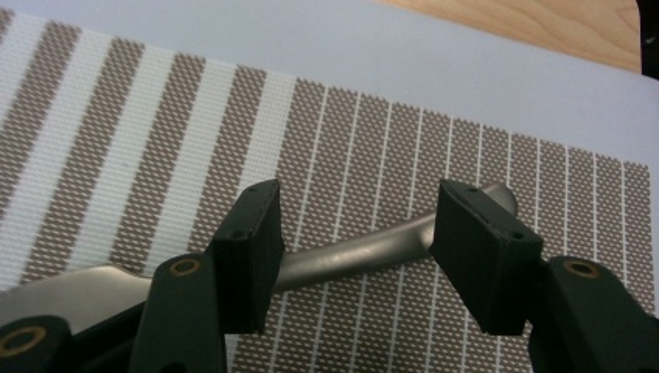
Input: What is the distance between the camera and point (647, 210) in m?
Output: 0.140 metres.
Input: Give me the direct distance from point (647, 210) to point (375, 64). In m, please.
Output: 0.128 metres.
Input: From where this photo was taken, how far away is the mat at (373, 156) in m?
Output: 0.127 metres.
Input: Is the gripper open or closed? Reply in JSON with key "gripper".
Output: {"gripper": "open"}
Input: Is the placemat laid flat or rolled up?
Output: Laid flat
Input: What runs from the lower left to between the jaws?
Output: It is a metal utensil with a smooth, rounded handle.
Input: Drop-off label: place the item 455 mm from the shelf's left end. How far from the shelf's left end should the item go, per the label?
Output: The label says it should go 455 mm from the shelf's left end.
